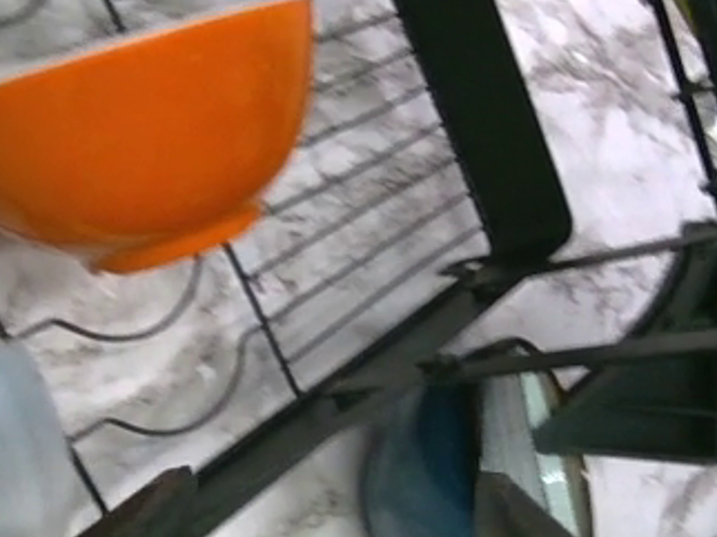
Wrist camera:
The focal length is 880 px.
- Determine the distance from pixel (326, 226) to the orange bowl at (121, 134). In centimeters, please.
- about 18.7 centimeters
- Which one is less deep in the scene, pixel (257, 350) or pixel (101, 105)?
- pixel (101, 105)
- Does the orange bowl at (121, 134) sit beyond the 40 centimeters mark from the camera? Answer yes or no.
- no
- In the actual world, pixel (219, 397) is how far from pixel (562, 221) in centimeters?
- about 18.0 centimeters
- Pixel (219, 397) is how far from the camera in centimeters?
- about 33.7 centimeters
- Camera-to-pixel (96, 462) range in centimeters?
- about 29.7 centimeters
- Is pixel (326, 226) less than 20 centimeters from the camera? Answer yes or no.
- no
- How far is it from pixel (101, 105) over to pixel (640, 384) in centimeters?
- about 26.8 centimeters
